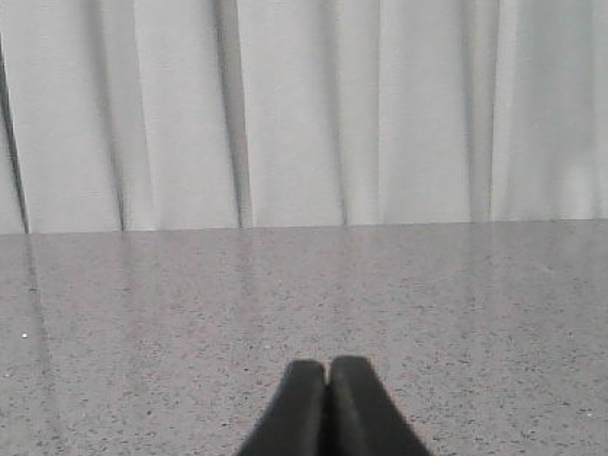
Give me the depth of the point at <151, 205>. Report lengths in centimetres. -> 80.3 cm
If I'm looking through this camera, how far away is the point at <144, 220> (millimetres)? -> 808 mm
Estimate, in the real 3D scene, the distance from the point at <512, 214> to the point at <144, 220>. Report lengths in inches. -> 16.0 in
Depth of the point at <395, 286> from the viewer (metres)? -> 0.598 m
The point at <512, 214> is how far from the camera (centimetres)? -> 76.4 cm
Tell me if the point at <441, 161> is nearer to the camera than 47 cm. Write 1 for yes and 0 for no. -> 0
